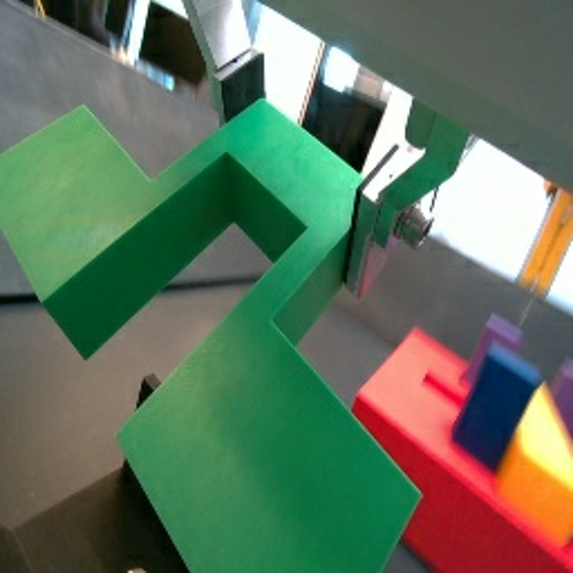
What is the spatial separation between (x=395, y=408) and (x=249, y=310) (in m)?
0.188

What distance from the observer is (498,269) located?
0.472 meters

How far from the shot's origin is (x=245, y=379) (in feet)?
0.273

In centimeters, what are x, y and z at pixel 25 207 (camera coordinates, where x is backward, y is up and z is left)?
(-10.7, 1.8, 7.9)

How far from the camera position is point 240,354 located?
8.6cm

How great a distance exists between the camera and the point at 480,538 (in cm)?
20.7

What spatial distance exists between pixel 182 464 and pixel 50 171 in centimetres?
8.8

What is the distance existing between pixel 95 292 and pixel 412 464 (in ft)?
0.673

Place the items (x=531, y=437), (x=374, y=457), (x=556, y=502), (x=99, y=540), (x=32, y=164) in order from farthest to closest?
(x=531, y=437) → (x=556, y=502) → (x=99, y=540) → (x=32, y=164) → (x=374, y=457)

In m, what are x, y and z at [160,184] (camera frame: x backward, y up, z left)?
(-0.114, 0.025, 0.039)

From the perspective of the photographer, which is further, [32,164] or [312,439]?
[32,164]

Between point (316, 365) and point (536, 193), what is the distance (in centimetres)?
39.3

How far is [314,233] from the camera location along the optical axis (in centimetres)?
10.8

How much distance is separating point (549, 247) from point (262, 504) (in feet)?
1.864

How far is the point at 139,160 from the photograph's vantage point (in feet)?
1.252

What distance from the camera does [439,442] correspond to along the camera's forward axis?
0.235 meters

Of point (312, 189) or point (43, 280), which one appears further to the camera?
point (312, 189)

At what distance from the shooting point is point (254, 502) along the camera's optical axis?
71 millimetres

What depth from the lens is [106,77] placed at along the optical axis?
37.4 cm

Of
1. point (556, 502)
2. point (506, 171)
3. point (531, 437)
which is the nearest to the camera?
point (556, 502)

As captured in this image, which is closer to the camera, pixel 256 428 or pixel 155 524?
pixel 256 428

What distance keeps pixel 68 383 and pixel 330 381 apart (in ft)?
0.792

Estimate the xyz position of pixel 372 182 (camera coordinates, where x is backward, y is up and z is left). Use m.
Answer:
(-0.099, 0.022, -0.026)
